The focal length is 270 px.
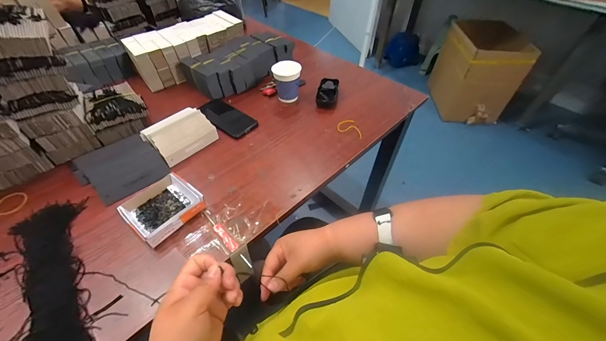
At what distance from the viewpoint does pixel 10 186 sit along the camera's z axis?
20.94 inches

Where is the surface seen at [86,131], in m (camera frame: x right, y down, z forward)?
(-0.458, -0.083, 0.564)

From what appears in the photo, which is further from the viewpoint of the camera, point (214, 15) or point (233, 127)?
point (214, 15)

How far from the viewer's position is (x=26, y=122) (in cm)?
50.1

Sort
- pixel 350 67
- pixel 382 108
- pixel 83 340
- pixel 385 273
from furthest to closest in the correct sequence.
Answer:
pixel 350 67 → pixel 382 108 → pixel 83 340 → pixel 385 273

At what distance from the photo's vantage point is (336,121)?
678mm

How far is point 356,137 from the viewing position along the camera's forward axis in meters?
0.632

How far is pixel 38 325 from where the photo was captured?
0.355 meters

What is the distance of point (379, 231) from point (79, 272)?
1.530 ft

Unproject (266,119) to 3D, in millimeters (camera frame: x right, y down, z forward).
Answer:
(-94, -130, 688)

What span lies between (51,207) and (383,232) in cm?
59.5

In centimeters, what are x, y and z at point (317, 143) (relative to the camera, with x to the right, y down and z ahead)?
(3.4, -6.3, 62.2)

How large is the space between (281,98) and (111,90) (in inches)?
15.67

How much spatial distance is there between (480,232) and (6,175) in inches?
31.67

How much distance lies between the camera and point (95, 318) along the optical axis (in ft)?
1.237

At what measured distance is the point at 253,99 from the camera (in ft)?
2.436

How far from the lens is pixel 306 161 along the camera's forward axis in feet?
1.934

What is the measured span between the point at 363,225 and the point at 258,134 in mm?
367

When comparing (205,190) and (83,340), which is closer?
(83,340)

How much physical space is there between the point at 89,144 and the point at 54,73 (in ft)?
0.506

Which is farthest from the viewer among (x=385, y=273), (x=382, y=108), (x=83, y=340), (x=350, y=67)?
(x=350, y=67)

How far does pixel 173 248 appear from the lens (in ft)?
1.471

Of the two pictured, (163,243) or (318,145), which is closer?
(163,243)
